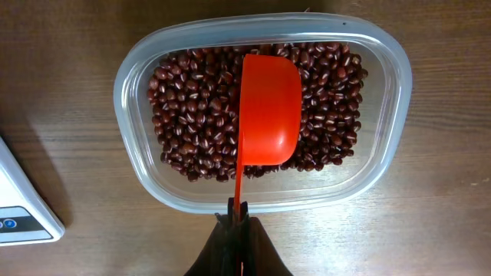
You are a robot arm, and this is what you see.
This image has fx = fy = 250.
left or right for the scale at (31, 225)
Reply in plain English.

The scale at (31, 225) is positioned to the gripper's left.

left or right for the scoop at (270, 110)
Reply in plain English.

The scoop at (270, 110) is positioned to the gripper's right.

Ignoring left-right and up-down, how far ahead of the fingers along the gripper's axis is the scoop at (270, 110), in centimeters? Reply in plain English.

Looking down the gripper's axis, the fingertips are behind the scoop at (270, 110) by 4.4 cm.

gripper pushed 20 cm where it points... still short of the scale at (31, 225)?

nope

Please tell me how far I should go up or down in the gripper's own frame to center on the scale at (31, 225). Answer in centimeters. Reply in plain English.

The TCP, moving up or down in the gripper's own frame to center on the scale at (31, 225), needs to go 11.4 cm down.

